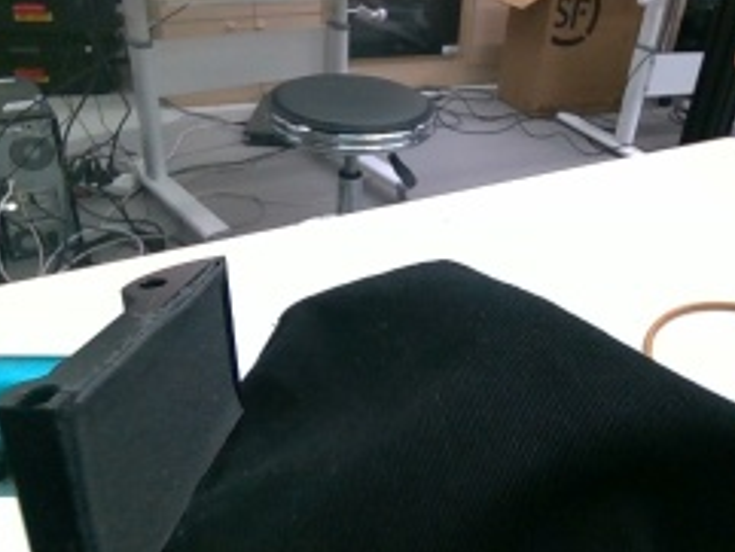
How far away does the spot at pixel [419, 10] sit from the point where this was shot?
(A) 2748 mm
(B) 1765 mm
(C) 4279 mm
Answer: A
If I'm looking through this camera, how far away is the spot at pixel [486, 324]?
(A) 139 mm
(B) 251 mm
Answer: A
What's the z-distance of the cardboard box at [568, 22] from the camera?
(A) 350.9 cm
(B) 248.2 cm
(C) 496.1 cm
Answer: B
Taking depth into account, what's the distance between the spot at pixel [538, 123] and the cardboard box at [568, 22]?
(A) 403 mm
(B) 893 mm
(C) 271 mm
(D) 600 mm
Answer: A
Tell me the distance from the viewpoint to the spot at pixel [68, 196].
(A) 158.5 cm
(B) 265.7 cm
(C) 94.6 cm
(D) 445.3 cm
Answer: A
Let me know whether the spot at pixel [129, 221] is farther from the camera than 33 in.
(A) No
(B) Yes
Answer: B
